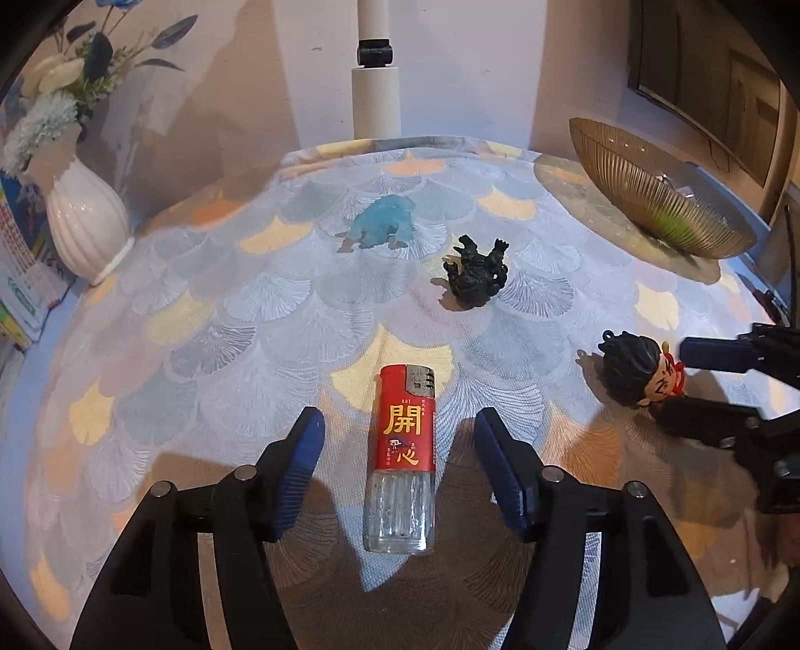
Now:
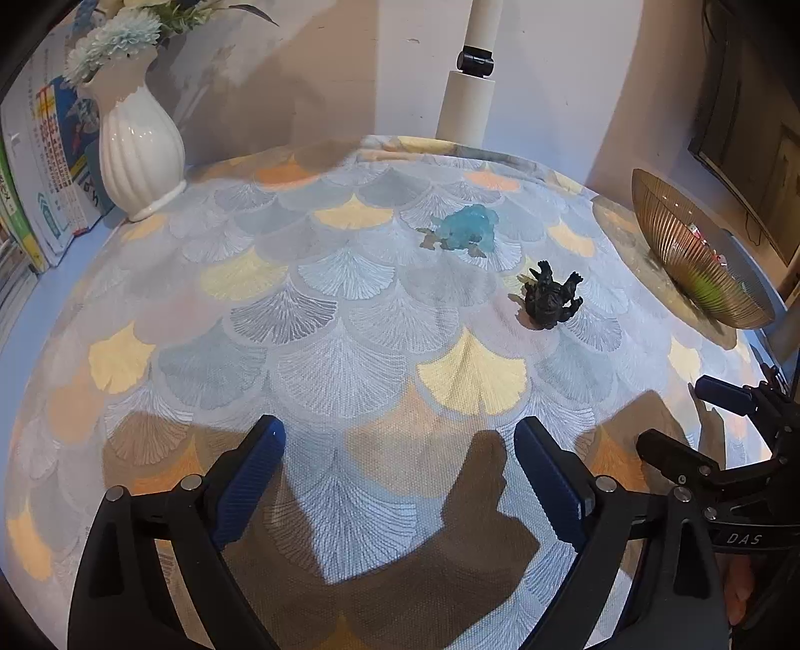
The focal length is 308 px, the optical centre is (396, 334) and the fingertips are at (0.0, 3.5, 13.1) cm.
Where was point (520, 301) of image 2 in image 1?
[445, 283]
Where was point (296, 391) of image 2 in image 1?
[223, 417]
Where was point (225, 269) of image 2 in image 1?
[165, 316]
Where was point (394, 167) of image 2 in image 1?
[312, 179]
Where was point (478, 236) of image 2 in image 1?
[394, 227]
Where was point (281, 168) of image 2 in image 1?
[211, 206]
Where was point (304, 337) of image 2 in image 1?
[226, 366]
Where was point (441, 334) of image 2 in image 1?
[355, 337]
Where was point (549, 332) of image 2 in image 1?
[480, 310]
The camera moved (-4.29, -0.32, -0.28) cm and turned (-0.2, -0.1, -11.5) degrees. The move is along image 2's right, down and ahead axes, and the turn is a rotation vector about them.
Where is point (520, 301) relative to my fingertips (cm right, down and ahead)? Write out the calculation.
Match in image 1: (445, 283)
Lens distortion: too large to triangulate
Depth: about 17.7 cm
Right of the camera: about 7.6 cm
Down from the camera: about -2.0 cm
Offset = (right, down, depth) - fingertips = (7.6, -2.0, 17.7) - (0.0, 3.5, 13.1) = (7.6, -5.5, 4.6) cm
Between the fingers? no
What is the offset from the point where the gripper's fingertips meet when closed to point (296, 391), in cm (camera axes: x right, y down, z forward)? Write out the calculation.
Match in image 1: (223, 417)
Lens distortion: too large to triangulate
Depth: about 12.5 cm
Right of the camera: about -4.3 cm
Down from the camera: about 2.4 cm
Offset = (right, down, depth) - fingertips = (-4.3, 2.4, 12.5) - (0.0, 3.5, 13.1) = (-4.3, -1.1, -0.6) cm
Between the fingers? maybe
